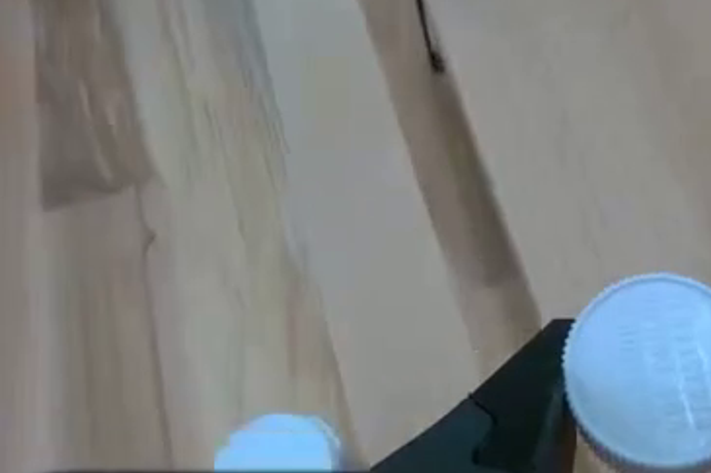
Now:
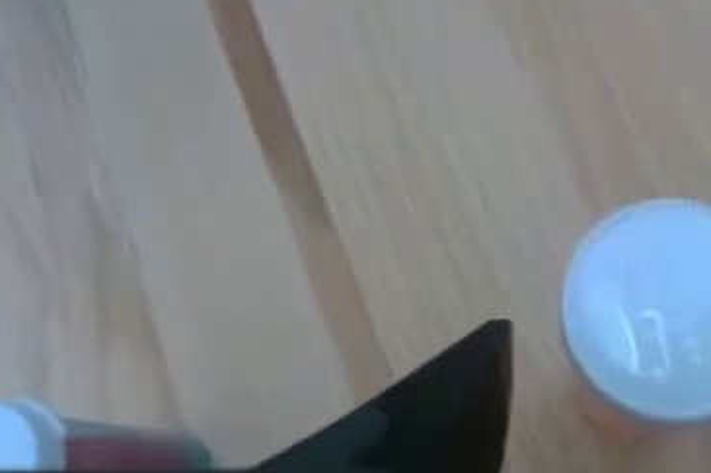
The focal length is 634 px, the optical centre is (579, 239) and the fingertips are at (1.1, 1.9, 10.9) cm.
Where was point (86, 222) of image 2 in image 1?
[280, 265]
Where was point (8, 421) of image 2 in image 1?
[305, 430]
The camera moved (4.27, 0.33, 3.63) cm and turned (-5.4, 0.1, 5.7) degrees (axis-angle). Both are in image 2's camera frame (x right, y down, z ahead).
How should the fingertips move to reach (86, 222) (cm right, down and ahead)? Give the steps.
In image 1: (280, 265)
Lens distortion: small
With the camera's turn undone = (280, 265) rotated by (5.4, -0.1, -5.7) degrees = (280, 235)
Disparity in x = 280 - 86 = 194 px
Pixels from centre = 280 - 579 = -299 px
Depth = (focal length * move right - pixels from centre * move ahead) / disparity = (634 * 4.27 - (-299) * 3.63) / 194 = (2707.18 - (-1085.37)) / 194 = 3792.55 / 194 = 19.5 cm
Right of the camera: about -15.4 cm
Down from the camera: about -0.5 cm
From the fingertips = (right, down, depth) - fingertips = (-15.4, -0.5, 19.5) - (1.1, 1.9, 10.9) = (-16.5, -2.4, 8.6) cm
If I closed now, would that point be between the fingertips? no
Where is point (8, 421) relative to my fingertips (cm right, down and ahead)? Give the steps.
In image 1: (305, 430)
Lens distortion: small
With the camera's turn undone = (305, 430) rotated by (5.4, -0.1, -5.7) degrees = (328, 392)
Disparity in x = 328 - 8 = 320 px
Pixels from centre = 328 - 579 = -251 px
Depth = (focal length * move right - pixels from centre * move ahead) / disparity = (634 * 4.27 - (-251) * 3.63) / 320 = (2707.18 - (-911.13)) / 320 = 3618.31 / 320 = 11.3 cm
Right of the camera = (x - centre x) * depth / focal length = (8 - 579) * 11.3 / 634 = -10.2 cm
Down from the camera = (y - centre y) * depth / focal length = (421 - 239) * 11.3 / 634 = 3.2 cm
From the fingertips = (right, down, depth) - fingertips = (-10.2, 3.2, 11.3) - (1.1, 1.9, 10.9) = (-11.3, 1.3, 0.4) cm
If I closed now, would that point be between the fingertips? no
